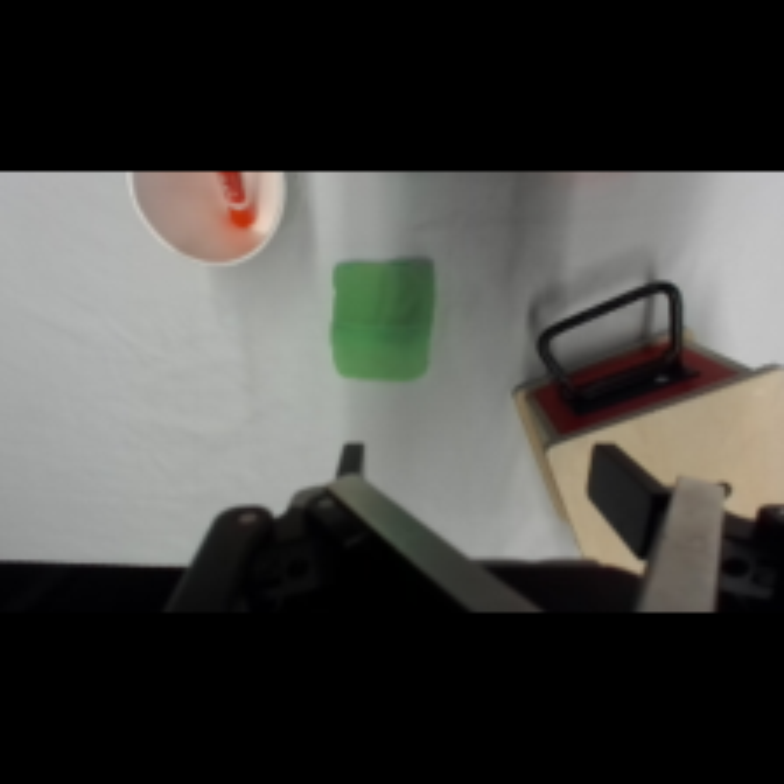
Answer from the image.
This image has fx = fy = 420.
Prompt: If the green block at pixel [383, 320] were knocked directly away from the white cup, would it slide toward the right or left edge of the picture?
Response: Right.

Prompt: Were the wrist camera rolled upside down about its lens axis, would the white cup show up to the right or left of the green block at pixel [383, 320]?
Response: Right.

